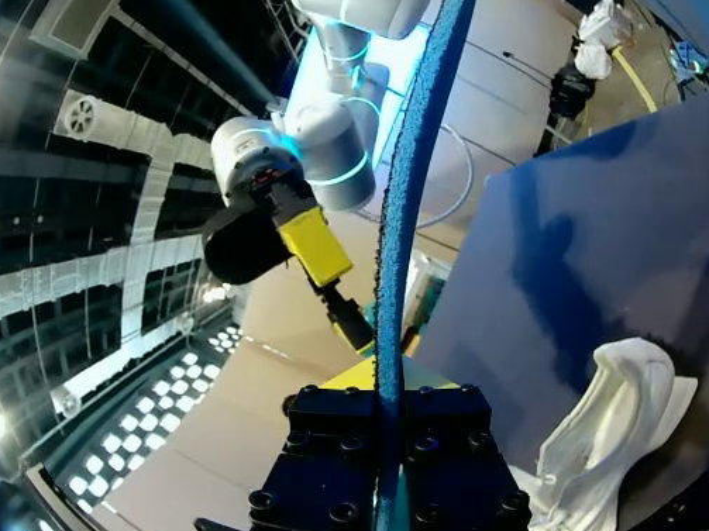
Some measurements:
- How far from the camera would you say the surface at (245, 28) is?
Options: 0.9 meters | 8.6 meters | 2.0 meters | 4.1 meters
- 4.1 meters
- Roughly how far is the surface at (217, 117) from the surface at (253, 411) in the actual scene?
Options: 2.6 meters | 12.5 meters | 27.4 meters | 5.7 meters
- 5.7 meters
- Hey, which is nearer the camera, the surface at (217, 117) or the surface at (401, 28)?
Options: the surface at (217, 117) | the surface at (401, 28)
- the surface at (401, 28)
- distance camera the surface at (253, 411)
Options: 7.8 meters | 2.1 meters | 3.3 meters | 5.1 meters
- 2.1 meters
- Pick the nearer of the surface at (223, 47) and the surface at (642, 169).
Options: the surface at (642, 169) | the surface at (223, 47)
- the surface at (642, 169)
